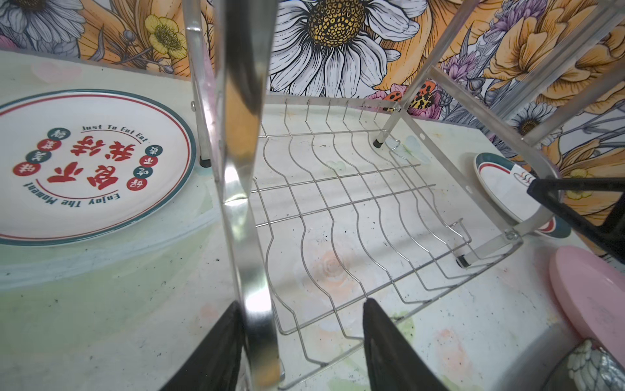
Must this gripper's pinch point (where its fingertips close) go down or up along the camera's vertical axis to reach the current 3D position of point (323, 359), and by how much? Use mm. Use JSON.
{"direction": "down", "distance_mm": 95}

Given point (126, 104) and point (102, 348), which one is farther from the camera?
point (126, 104)

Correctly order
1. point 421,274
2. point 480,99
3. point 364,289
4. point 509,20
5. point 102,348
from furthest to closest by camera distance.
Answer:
point 480,99 > point 509,20 > point 421,274 > point 364,289 > point 102,348

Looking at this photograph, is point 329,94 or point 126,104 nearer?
point 126,104

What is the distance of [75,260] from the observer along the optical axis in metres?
0.19

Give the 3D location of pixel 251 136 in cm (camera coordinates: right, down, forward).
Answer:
(-1.7, -1.6, 7.0)

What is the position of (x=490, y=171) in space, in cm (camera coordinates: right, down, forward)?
(41.1, -3.6, 48.8)

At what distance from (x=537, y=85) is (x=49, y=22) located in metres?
1.01

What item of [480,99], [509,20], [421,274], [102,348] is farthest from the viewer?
[480,99]

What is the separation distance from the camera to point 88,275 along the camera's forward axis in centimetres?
18.5

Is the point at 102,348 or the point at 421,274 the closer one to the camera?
the point at 102,348

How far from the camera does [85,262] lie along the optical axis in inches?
7.47

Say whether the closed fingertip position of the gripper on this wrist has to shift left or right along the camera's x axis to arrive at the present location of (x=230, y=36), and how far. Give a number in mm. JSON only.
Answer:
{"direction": "left", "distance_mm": 17}

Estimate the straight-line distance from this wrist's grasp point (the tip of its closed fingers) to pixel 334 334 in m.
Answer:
0.15

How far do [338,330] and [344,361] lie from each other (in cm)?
2.3

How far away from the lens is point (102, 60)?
1.182 ft

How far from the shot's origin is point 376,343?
0.08 metres

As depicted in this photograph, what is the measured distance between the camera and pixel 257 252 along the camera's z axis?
83mm

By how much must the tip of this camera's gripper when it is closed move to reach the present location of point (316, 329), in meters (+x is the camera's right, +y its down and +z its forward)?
(0.010, 0.077, 0.116)

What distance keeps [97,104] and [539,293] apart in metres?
0.66

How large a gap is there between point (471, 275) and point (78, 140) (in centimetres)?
52.0

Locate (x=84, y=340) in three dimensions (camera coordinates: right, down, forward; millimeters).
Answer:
(-165, 105, 163)

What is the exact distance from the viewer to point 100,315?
17.3 centimetres

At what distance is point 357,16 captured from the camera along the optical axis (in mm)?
391

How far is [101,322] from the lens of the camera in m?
0.17

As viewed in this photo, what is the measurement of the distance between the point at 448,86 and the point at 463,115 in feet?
1.51

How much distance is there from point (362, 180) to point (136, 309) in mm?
304
